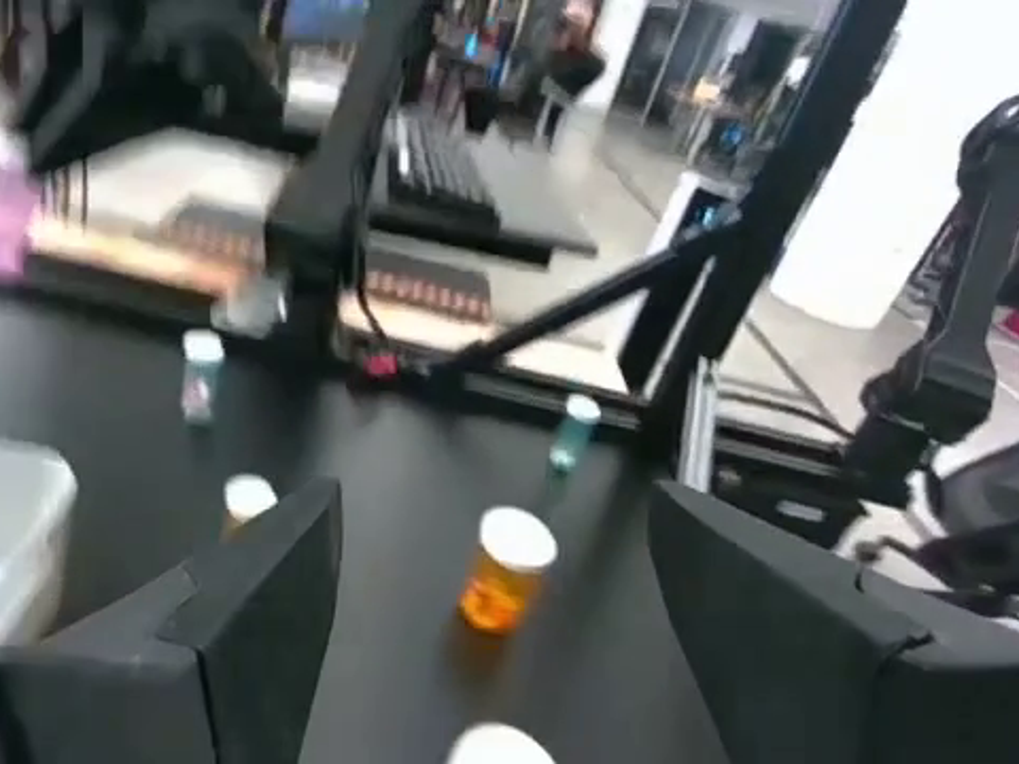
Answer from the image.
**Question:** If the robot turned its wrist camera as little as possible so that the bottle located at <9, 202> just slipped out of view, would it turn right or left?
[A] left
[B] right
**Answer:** [B]

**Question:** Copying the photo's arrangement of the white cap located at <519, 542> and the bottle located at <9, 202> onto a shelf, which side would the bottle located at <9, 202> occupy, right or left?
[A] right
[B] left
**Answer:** [B]

